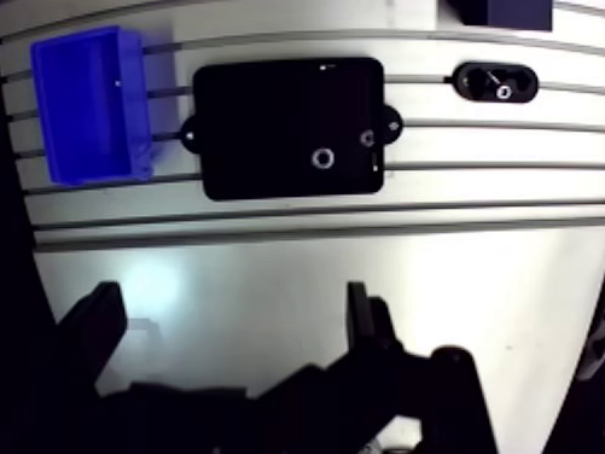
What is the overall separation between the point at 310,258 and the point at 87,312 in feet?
1.38

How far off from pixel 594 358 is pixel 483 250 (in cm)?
31.1

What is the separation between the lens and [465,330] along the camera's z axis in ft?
1.98

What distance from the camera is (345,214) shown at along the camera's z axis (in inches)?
21.37

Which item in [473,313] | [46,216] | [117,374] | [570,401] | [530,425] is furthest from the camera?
[570,401]

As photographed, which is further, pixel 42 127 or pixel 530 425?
pixel 530 425

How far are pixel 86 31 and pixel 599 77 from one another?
0.58 metres

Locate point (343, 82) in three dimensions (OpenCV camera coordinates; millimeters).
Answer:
(43, -153, 472)

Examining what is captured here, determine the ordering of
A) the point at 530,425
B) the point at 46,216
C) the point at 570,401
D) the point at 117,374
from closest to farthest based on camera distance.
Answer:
1. the point at 46,216
2. the point at 117,374
3. the point at 530,425
4. the point at 570,401

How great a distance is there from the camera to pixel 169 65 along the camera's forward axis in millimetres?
470

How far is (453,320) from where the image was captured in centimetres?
59.5

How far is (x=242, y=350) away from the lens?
610 mm

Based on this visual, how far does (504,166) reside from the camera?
0.52m

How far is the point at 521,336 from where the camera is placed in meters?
0.61

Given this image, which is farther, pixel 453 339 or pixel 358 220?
pixel 453 339

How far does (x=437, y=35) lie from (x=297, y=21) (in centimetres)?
15.3

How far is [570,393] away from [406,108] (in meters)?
2.15

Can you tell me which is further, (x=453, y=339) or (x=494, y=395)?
(x=494, y=395)

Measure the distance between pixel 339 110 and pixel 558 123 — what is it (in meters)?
0.27

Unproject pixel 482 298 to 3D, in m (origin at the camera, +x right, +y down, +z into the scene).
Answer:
(0.240, 0.095, 0.582)

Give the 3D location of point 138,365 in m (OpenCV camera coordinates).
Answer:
(-0.241, 0.200, 0.624)

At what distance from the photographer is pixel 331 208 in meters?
0.54

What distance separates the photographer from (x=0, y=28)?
0.44 meters
